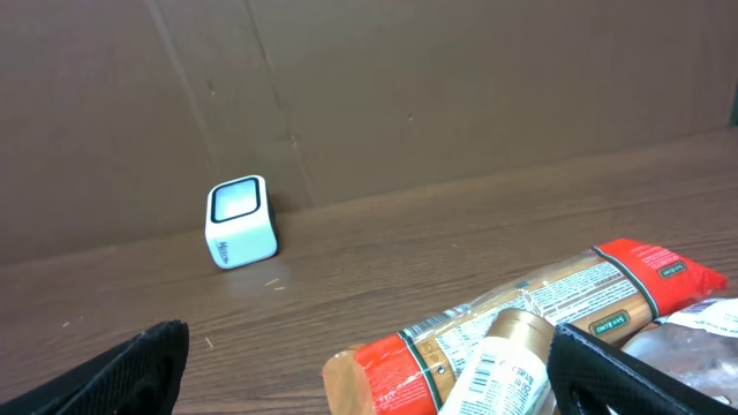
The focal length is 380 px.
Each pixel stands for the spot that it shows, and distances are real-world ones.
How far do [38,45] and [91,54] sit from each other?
81mm

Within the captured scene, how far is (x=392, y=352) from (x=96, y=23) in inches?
24.62

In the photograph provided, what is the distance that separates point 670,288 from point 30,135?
0.899 metres

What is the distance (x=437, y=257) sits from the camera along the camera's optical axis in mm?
437

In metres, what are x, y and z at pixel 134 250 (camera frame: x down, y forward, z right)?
(0.080, 0.665, -0.414)

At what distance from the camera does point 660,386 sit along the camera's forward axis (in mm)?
62

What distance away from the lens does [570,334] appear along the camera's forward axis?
85 mm

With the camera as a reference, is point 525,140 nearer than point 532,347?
No

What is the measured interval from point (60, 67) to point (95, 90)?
0.186ft

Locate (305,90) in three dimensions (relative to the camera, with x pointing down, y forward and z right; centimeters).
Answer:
(-17.7, 57.4, -9.3)

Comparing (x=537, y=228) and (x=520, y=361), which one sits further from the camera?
(x=537, y=228)

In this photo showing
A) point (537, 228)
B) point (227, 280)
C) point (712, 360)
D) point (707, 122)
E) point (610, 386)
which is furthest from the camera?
point (707, 122)

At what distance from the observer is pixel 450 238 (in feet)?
1.534

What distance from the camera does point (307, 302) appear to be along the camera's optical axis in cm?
41.7

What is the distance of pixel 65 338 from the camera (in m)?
0.464

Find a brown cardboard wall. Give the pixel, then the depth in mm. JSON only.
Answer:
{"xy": [461, 81], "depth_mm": 553}

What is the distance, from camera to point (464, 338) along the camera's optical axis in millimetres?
278

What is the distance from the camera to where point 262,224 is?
0.508 meters
